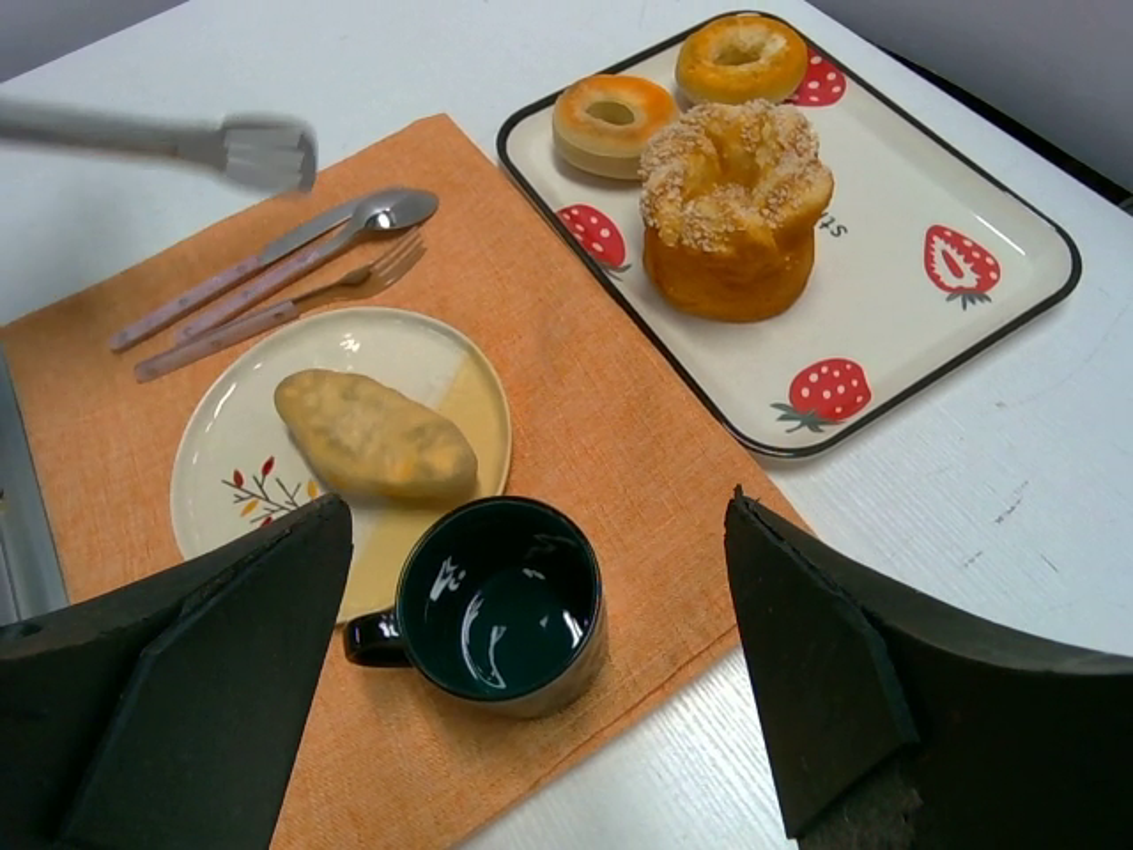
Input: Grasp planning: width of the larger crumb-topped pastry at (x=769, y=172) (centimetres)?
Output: 10.1 centimetres
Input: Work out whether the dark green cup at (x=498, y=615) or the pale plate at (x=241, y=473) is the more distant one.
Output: the pale plate
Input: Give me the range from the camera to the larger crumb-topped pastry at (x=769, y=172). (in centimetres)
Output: 39.7 centimetres
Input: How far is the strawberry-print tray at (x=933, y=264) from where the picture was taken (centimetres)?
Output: 44.9 centimetres
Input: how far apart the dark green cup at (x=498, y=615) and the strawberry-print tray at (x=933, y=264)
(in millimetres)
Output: 354 millimetres
